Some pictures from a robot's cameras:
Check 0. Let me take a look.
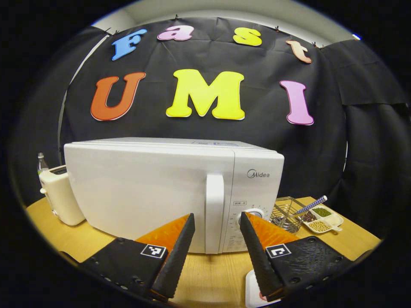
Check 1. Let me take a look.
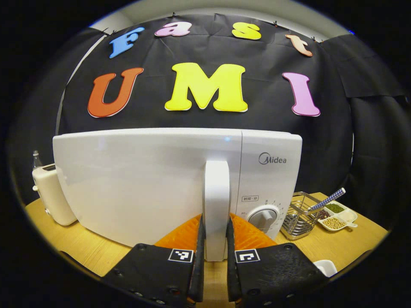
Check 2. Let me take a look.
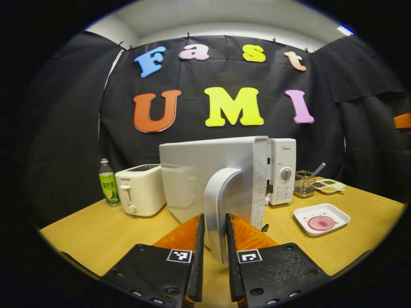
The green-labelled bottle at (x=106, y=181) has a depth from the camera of 379 mm.
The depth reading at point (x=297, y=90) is 680 mm.
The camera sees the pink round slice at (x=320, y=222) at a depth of 206 mm.
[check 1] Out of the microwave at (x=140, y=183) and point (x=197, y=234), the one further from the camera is the microwave at (x=140, y=183).
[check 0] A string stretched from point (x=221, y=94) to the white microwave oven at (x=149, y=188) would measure 527 mm.
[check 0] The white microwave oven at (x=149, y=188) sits 160 mm from the camera.
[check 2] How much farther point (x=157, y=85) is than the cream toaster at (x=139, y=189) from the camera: 390 mm.
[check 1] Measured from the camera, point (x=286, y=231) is 210 mm away.
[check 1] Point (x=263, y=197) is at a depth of 127 mm.
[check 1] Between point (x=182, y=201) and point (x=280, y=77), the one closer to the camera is point (x=182, y=201).
